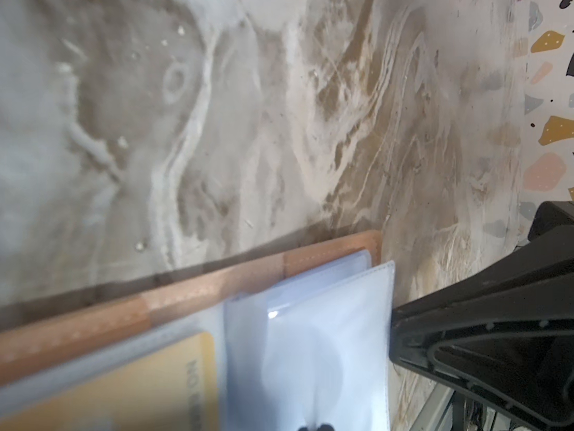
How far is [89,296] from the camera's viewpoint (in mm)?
69

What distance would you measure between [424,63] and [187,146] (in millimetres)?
158

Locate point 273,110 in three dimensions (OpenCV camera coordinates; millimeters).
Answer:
(-3, -28, 106)

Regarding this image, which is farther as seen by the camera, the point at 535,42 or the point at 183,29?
the point at 535,42

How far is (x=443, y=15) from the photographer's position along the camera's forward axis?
8.35 inches

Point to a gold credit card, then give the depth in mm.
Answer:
(91, 425), 63 mm

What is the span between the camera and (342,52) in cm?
13.2

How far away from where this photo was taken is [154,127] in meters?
0.079

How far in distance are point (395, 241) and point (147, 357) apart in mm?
133

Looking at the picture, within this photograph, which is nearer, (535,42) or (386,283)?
(386,283)

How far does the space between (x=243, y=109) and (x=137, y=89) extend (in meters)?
0.028

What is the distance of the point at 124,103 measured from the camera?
74 mm

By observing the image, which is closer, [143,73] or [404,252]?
[143,73]

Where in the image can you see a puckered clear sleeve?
[306, 344]

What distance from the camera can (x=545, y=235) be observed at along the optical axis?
0.128m

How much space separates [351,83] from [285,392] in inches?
4.14

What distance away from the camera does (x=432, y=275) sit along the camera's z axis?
0.721ft

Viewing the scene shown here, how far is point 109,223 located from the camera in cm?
7.2

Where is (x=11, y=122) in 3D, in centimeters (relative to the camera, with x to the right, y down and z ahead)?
(-4.3, -1.4, 6.1)
